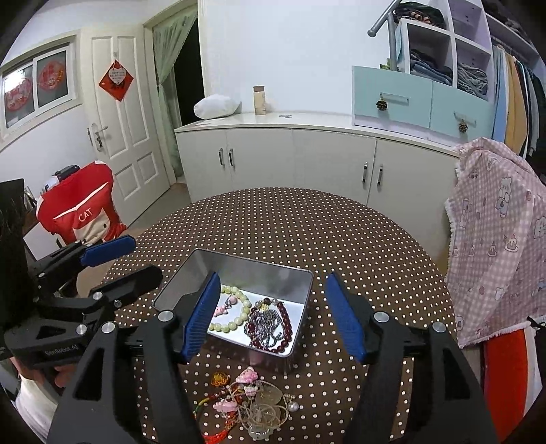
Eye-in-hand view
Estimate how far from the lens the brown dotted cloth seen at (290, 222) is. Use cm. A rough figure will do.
38 cm

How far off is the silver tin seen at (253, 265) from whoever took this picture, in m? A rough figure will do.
0.22 m

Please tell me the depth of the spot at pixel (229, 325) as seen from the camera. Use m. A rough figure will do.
0.22 m

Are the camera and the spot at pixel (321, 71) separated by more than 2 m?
nope

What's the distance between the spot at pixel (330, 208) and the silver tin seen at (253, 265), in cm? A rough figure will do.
24 cm

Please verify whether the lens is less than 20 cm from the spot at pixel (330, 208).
nope

